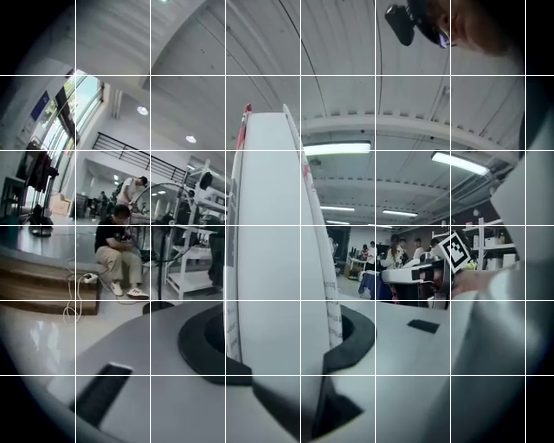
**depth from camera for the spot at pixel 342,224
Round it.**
about 521 centimetres

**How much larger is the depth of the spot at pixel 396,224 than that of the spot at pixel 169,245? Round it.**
about 244 centimetres

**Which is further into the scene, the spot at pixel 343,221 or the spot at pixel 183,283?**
the spot at pixel 343,221

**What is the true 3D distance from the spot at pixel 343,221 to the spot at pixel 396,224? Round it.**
about 233 centimetres

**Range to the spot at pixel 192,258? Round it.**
about 160 centimetres

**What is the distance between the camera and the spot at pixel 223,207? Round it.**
about 200 centimetres

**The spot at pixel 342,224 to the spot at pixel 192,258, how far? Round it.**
about 541 centimetres

